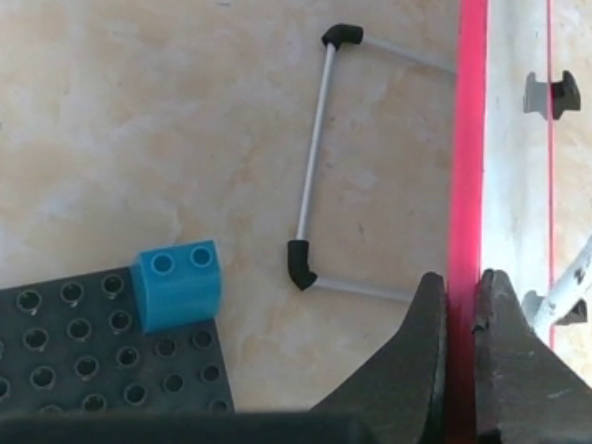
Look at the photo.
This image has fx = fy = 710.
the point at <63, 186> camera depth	35.7 cm.
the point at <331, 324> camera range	37.5 cm.
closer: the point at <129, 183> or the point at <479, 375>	The point at <479, 375>.
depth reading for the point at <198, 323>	34.6 cm.
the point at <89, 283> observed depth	33.7 cm.
